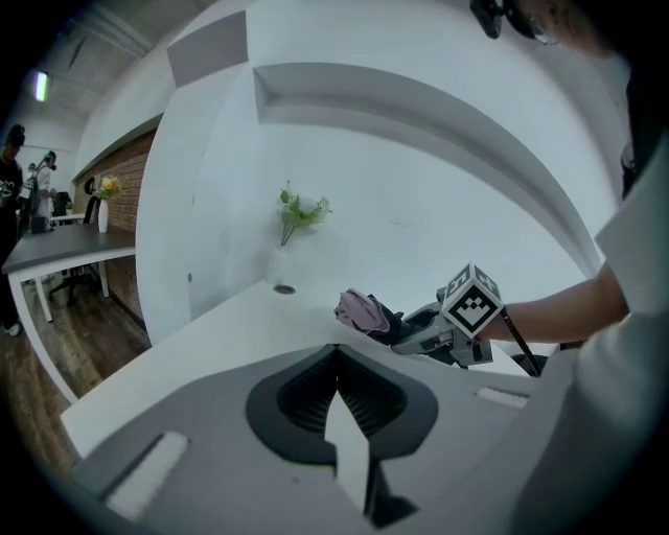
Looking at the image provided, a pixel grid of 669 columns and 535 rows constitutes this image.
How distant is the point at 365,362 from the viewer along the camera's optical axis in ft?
0.266

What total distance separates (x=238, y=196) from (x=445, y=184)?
2.451 feet

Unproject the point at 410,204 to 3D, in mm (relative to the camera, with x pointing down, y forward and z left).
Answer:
(-208, 478, -252)

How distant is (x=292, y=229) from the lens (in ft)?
1.449

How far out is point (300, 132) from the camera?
44.9cm

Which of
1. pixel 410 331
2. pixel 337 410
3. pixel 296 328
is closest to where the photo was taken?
pixel 337 410

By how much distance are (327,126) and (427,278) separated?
0.641m

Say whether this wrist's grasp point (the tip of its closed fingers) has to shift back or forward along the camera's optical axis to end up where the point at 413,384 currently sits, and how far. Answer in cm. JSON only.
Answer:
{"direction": "back", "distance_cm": 5.3}

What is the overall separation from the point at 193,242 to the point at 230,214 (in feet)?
0.569

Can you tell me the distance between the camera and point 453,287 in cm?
21.5

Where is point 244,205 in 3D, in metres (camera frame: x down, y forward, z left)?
(-0.221, 0.503, 0.326)

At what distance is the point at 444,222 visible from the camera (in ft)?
1.577

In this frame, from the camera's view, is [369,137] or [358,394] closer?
[358,394]

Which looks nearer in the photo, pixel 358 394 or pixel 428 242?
pixel 358 394

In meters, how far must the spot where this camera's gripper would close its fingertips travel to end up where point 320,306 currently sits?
0.319

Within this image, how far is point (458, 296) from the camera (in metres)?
0.184

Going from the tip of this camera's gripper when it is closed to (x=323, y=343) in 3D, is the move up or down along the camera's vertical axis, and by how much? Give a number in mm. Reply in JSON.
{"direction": "down", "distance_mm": 91}

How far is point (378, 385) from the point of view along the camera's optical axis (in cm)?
6.5

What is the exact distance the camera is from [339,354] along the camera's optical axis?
3.82 inches

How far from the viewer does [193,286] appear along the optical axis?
1.288ft

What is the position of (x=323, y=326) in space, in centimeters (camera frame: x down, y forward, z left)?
(13.2, 33.2, 2.4)

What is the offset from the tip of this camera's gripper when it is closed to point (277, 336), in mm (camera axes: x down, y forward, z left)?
(74, 151, 111)

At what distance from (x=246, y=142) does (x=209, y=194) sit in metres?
0.241

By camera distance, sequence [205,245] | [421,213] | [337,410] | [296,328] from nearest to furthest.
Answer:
[337,410]
[296,328]
[205,245]
[421,213]

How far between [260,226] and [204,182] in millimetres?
228

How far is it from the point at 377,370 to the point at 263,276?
0.549 m

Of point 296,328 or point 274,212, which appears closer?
point 296,328
